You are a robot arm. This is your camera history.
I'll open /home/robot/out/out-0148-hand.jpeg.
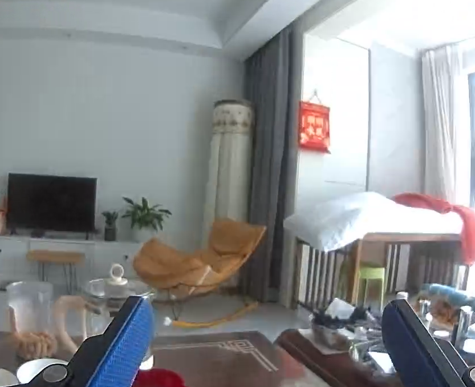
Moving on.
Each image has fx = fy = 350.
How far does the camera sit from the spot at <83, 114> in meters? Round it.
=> 3.0
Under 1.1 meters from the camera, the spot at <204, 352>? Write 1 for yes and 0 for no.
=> 1
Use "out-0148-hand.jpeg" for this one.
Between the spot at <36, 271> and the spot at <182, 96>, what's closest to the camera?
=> spot at <36, 271>
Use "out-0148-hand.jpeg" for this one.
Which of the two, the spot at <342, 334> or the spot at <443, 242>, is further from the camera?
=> spot at <443, 242>
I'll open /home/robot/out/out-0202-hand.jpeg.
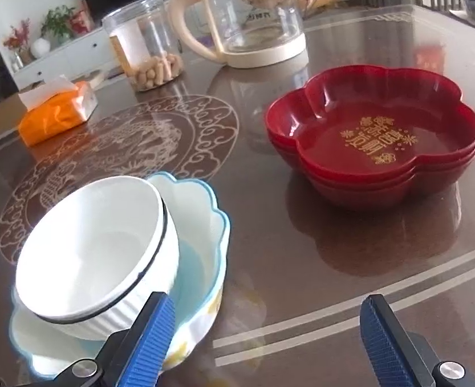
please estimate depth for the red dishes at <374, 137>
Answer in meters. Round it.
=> 0.3
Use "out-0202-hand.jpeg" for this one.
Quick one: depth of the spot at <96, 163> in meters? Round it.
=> 0.4
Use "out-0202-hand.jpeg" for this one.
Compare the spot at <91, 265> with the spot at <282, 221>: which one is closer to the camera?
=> spot at <91, 265>
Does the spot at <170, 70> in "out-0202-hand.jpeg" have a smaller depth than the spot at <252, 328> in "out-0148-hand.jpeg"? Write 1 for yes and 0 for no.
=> 1
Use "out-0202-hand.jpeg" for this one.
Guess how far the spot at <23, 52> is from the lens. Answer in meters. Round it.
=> 2.6
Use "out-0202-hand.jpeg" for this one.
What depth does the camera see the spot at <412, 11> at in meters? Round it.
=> 0.6
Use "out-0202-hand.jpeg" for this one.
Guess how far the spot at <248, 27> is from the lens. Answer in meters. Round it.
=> 0.5
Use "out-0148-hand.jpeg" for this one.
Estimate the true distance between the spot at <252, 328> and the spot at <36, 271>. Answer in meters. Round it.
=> 1.9
